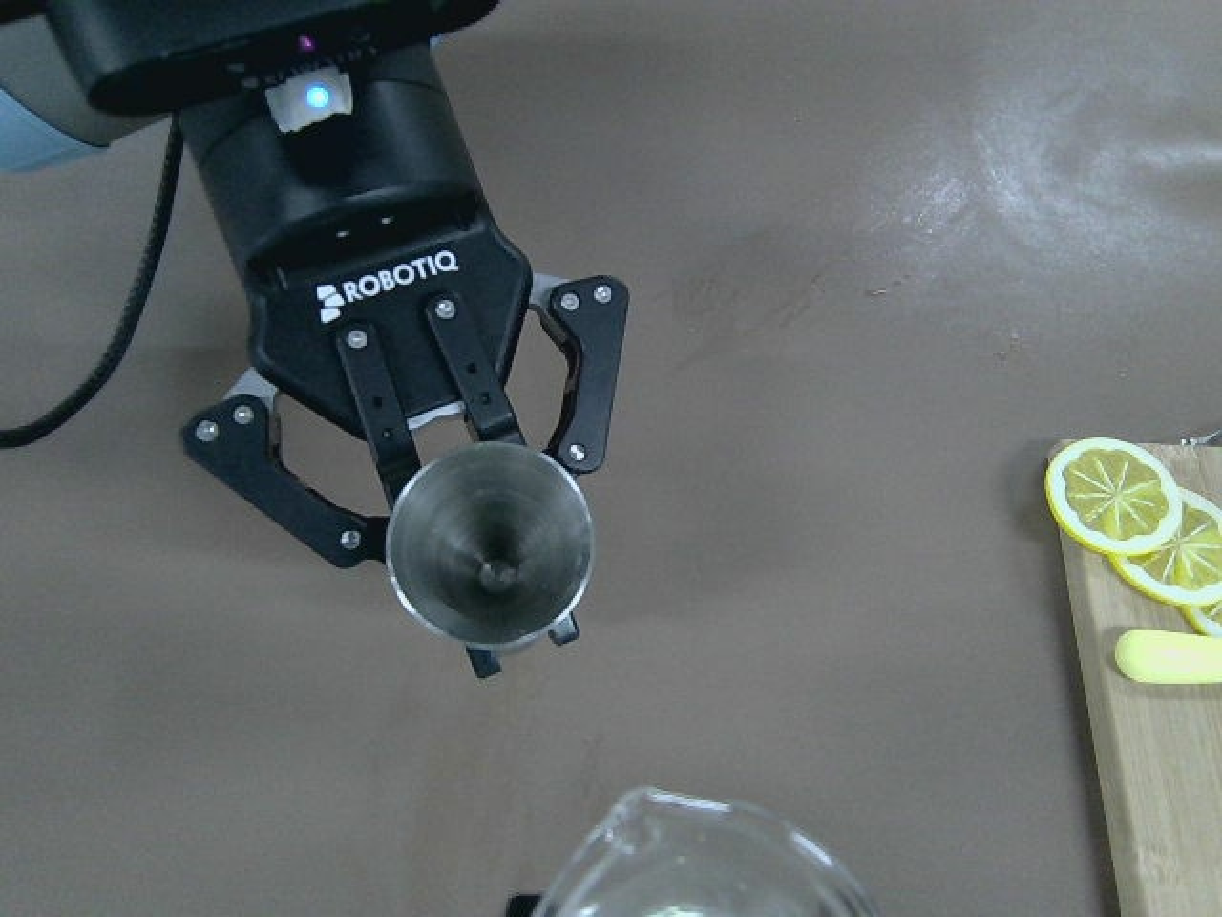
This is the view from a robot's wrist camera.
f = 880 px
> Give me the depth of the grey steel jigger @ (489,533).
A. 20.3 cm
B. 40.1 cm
A.
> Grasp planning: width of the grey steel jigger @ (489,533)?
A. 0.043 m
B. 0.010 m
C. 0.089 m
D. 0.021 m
A.
